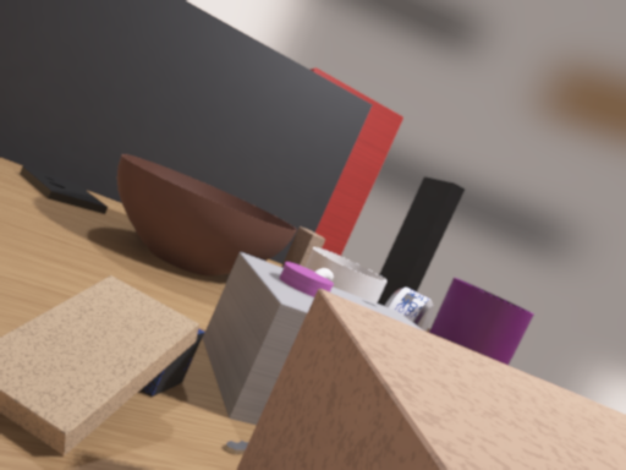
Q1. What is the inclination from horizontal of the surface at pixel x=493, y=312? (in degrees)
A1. Approx. 89°.

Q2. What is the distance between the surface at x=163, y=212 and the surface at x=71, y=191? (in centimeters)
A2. Approx. 22.3 centimetres.

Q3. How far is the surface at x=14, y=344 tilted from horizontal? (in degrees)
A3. Approx. 25°.

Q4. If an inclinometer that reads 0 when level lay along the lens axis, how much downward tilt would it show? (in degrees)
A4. Approx. 4°.

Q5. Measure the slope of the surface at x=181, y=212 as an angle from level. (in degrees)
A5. Approx. 71°.

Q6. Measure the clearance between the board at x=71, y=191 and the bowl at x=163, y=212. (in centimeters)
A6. Approx. 6.2 centimetres.

